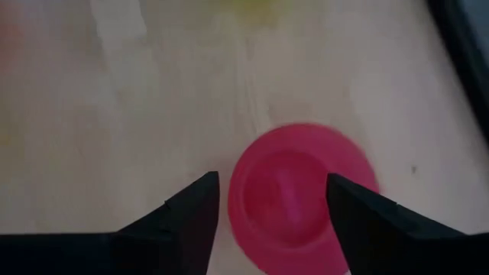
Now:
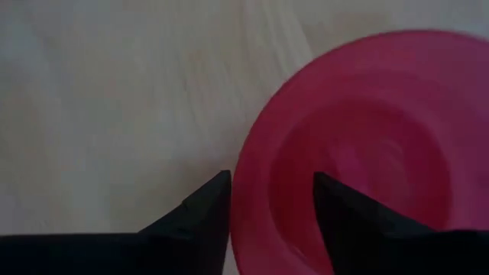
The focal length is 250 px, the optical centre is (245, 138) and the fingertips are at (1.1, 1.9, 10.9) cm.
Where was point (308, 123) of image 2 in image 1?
[265, 158]
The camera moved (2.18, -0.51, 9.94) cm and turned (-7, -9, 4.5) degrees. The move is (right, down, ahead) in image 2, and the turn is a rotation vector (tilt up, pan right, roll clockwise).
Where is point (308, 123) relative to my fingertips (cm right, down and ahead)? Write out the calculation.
Same point in image 1: (265, 158)
Lens distortion: small
Without the rotation = (265, 158) rotated by (7, 9, -4.5) degrees = (306, 124)
Parallax in x = 306 − 308 = -2 px, too small to triangulate
Estimated depth ≈ 11.7 cm
Right of the camera = (x − centre x) × depth ÷ focal length = (308 − 245) × 11.7 ÷ 250 = 2.9 cm
Down from the camera = (y − centre y) × depth ÷ focal length = (123 − 138) × 11.7 ÷ 250 = -0.7 cm
From the fingertips = (right, down, depth) − fingertips = (2.9, -0.7, 11.7) − (1.1, 1.9, 10.9) = (1.8, -2.6, 0.8) cm
Between the fingers? no
